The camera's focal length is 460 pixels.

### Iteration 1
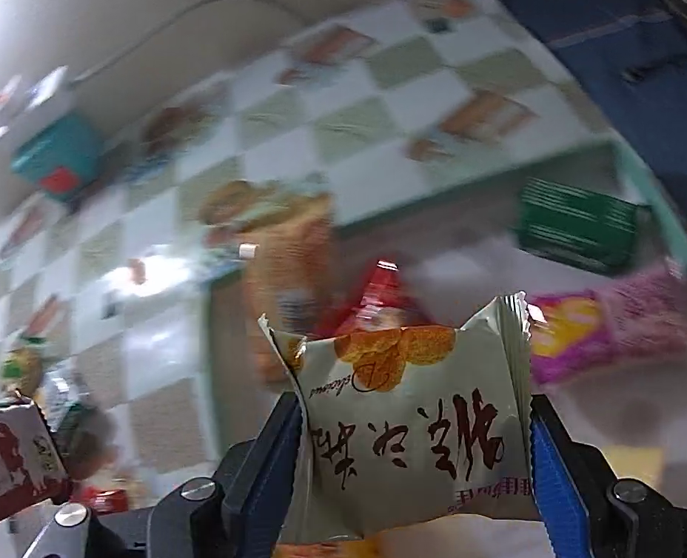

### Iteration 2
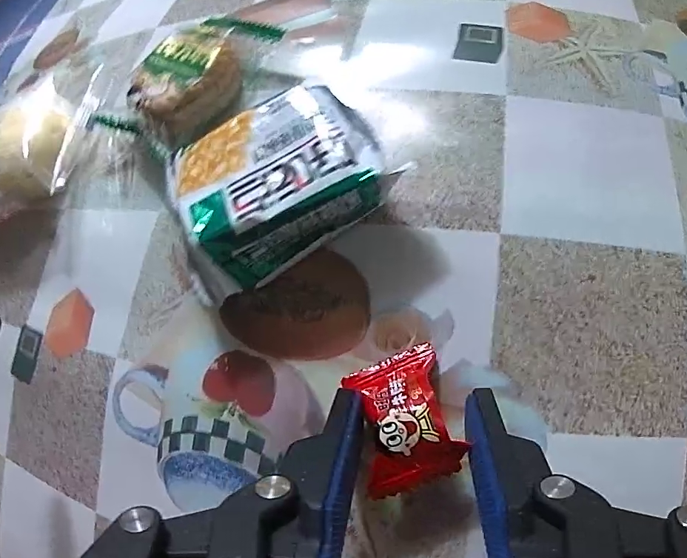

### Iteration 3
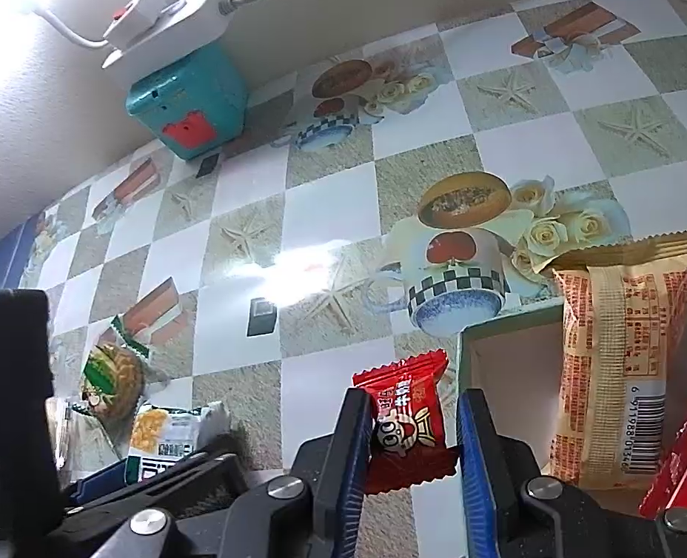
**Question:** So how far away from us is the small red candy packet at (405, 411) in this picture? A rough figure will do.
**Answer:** ~11 centimetres

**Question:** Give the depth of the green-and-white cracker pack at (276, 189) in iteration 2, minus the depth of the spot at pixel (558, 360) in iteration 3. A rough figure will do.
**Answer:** -5 centimetres

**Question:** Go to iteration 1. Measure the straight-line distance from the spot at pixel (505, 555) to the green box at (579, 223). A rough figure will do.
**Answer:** ~19 centimetres

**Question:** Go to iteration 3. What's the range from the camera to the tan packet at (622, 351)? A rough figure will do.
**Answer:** ~13 centimetres

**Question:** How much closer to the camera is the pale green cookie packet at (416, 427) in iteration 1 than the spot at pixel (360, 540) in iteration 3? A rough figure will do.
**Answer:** 8 centimetres

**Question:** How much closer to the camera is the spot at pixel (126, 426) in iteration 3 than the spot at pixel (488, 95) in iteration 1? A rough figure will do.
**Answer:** 5 centimetres

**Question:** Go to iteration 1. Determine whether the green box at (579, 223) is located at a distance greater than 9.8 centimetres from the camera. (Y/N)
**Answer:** Y

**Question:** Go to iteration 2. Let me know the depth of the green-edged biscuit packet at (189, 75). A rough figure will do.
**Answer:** ~17 centimetres

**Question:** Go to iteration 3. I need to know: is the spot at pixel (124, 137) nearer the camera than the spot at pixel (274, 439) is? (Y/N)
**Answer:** N

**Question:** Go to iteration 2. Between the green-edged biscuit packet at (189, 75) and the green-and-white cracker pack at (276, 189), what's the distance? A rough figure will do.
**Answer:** ~8 centimetres

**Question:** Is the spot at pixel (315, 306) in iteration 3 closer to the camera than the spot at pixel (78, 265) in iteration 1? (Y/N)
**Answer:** Y

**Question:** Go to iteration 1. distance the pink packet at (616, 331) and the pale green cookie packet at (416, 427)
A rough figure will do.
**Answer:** ~15 centimetres

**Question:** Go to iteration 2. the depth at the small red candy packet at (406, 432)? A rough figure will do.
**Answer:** ~11 centimetres

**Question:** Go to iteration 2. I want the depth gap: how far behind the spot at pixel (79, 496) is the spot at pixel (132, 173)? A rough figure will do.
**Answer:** ~5 centimetres

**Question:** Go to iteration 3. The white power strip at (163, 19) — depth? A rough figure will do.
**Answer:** ~29 centimetres

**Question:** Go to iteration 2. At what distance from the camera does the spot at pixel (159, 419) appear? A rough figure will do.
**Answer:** ~14 centimetres

